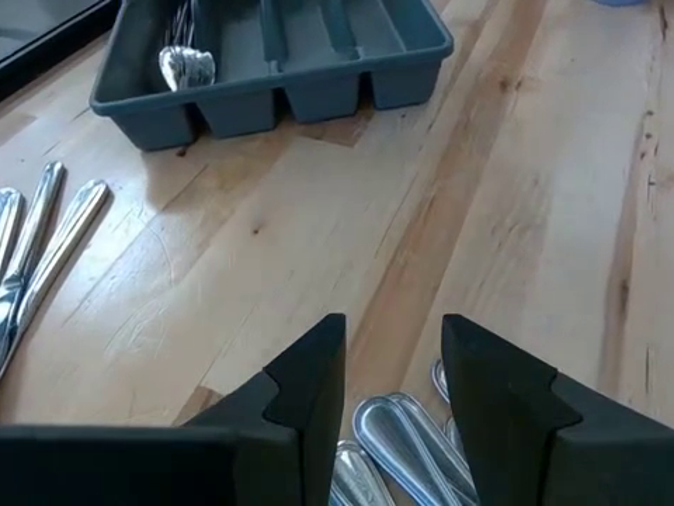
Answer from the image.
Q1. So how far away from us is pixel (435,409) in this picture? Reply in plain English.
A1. Pixel (435,409) appears at a camera distance of 7.5 inches.

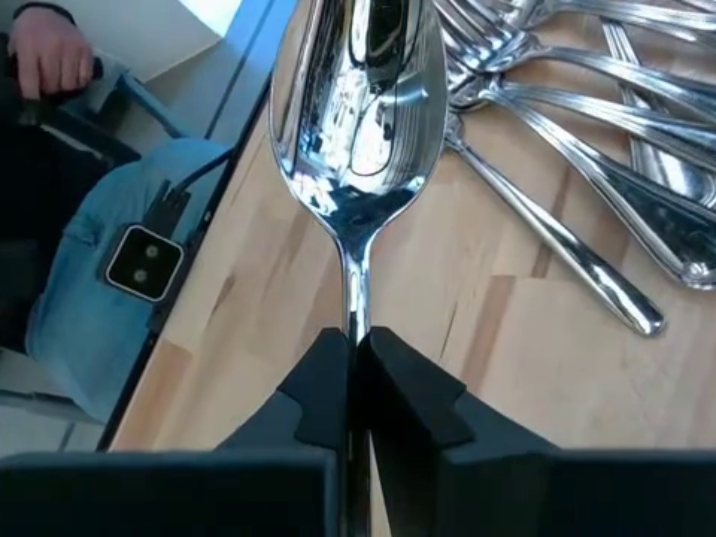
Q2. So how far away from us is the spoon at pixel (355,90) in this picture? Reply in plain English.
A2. The spoon at pixel (355,90) appears at a camera distance of 4.1 inches.

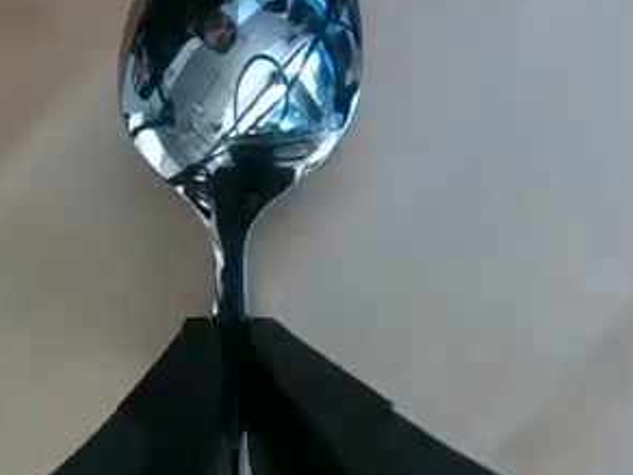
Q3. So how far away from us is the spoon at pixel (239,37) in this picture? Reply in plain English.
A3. The spoon at pixel (239,37) appears at a camera distance of 3.5 inches.

